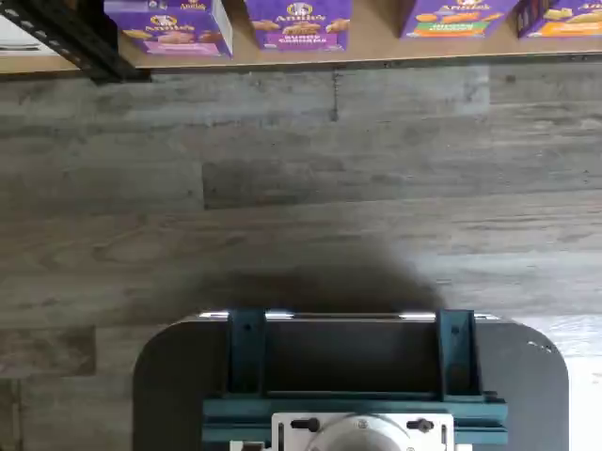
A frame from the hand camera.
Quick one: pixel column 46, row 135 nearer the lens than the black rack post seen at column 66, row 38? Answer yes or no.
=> No
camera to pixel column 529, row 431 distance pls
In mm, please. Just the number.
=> 648
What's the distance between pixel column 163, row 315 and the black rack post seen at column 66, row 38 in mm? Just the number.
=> 470
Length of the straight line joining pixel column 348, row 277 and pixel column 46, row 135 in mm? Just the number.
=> 588
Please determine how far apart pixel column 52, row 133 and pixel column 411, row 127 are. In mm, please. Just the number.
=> 632
